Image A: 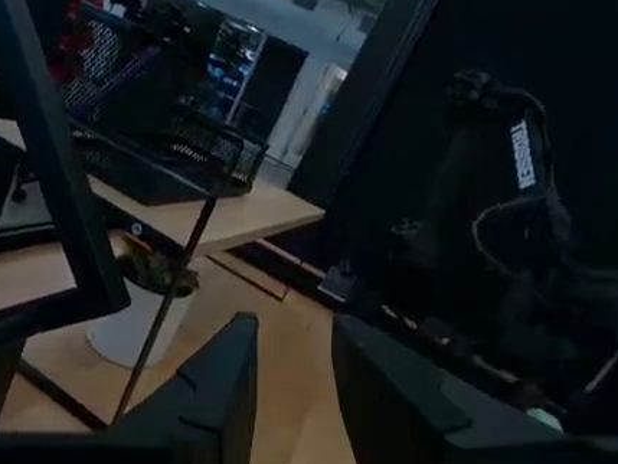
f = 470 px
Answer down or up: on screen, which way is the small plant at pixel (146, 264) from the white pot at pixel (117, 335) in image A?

up

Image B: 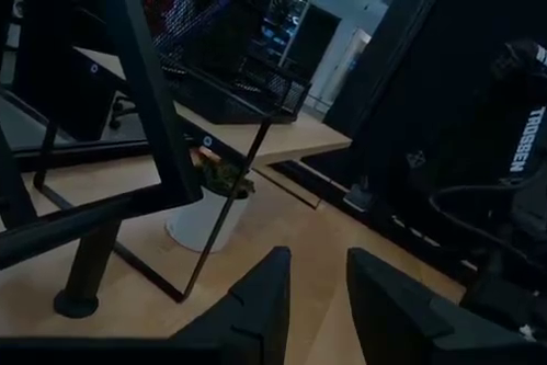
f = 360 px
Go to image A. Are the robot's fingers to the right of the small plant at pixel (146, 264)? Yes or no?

yes

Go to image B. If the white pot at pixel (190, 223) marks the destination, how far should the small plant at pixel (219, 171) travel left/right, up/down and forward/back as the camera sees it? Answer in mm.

left by 37 millimetres / down by 53 millimetres / forward by 29 millimetres

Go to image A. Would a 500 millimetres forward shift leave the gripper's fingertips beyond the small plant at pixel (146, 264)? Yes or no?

yes

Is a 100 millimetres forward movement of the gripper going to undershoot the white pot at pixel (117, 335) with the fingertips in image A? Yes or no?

yes

